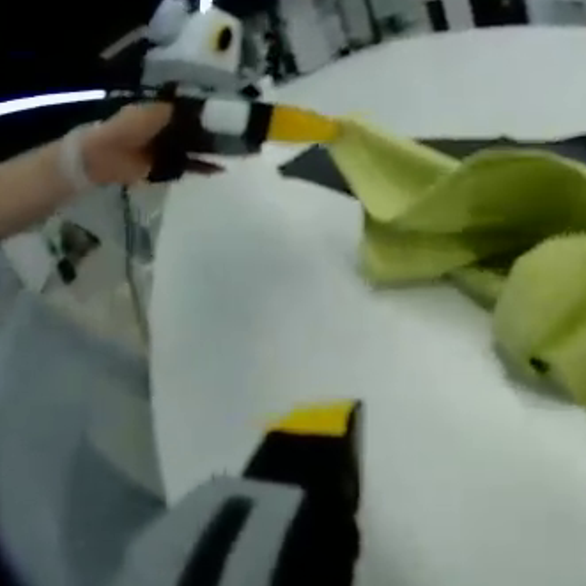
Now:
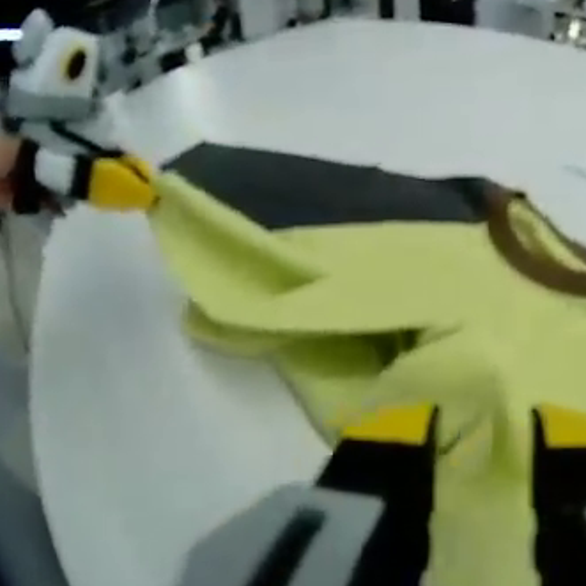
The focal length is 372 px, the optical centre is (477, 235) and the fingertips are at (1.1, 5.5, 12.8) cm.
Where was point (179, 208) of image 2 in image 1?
[362, 140]
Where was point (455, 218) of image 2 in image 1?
out of view
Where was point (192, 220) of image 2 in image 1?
[376, 150]
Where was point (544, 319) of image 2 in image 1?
out of view
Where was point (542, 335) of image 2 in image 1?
out of view
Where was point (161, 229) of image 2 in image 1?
[344, 160]
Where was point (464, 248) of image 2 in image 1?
out of view
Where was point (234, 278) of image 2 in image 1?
[423, 197]
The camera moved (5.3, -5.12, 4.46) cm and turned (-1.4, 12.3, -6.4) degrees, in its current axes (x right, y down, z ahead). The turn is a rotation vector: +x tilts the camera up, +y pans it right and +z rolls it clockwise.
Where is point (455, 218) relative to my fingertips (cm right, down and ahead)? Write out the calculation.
Same point in image 1: out of view, so can't triangulate
Estimated depth ≈ 29.0 cm
Right of the camera = (x - centre x) × depth / focal length = (455 - 477) × 29.0 / 372 = -1.7 cm
Down from the camera = (y - centre y) × depth / focal length = (218 - 235) × 29.0 / 372 = -1.3 cm
From the fingertips = (right, down, depth) - fingertips = (-1.7, -1.3, 29.0) - (1.1, 5.5, 12.8) = (-2.8, -6.8, 16.2) cm
Between the fingers? no
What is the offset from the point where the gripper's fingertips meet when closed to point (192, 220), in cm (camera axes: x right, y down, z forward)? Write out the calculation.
Same point in image 1: (376, 150)
Lens distortion: too large to triangulate
Estimated depth ≈ 18.2 cm
Right of the camera ≈ -17.8 cm
Down from the camera ≈ -1.0 cm
From the fingertips = (right, down, depth) - fingertips = (-17.8, -1.0, 18.2) - (1.1, 5.5, 12.8) = (-18.9, -6.5, 5.4) cm
Between the fingers? no
